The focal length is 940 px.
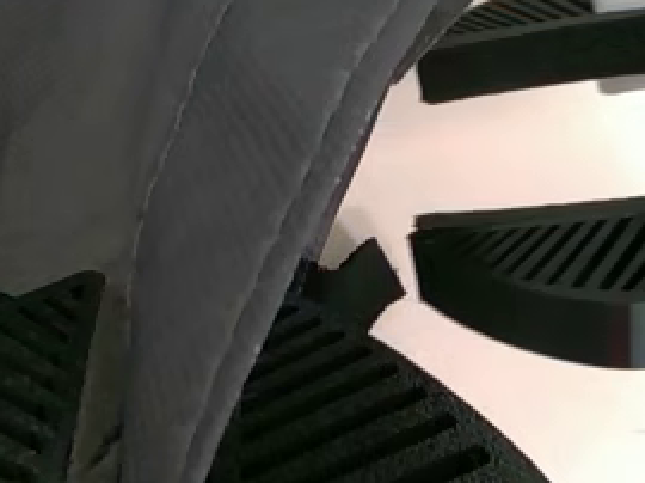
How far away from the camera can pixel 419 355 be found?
1.213 feet

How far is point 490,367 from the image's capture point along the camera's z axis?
386 mm

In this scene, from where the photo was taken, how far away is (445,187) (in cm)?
39.3

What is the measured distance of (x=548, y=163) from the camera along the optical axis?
1.391ft

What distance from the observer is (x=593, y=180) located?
1.430 ft

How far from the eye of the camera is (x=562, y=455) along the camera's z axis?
39.5cm

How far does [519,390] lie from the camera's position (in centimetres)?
39.0

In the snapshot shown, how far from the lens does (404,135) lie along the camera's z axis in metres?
0.388

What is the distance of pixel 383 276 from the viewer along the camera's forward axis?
1.178 ft
